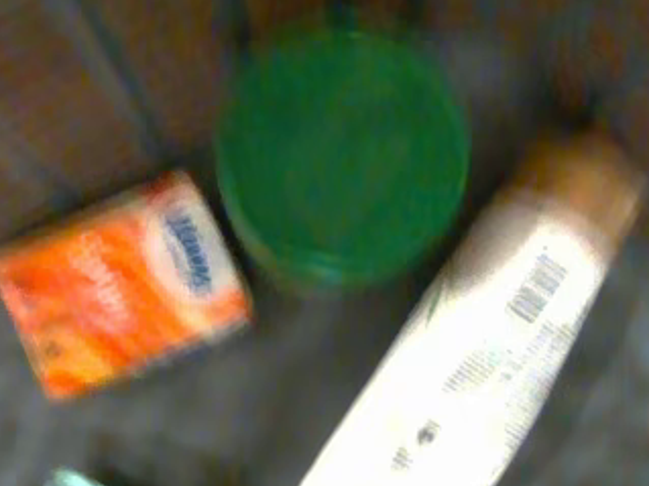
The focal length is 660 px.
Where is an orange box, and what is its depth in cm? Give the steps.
Position in the image: (123, 291)
Edge pixels: (18, 332), (223, 243)
Size in the image = sqrt((223 - 18)^2 + (332 - 243)^2) = 223 px
Real size ≈ 7.3 cm
Distance from the camera = focal length * real size / size in the image = 660 * 7.3 / 223 = 21.6 cm
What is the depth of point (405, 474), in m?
0.22
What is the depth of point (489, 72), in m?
0.26
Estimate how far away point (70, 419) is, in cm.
24.5
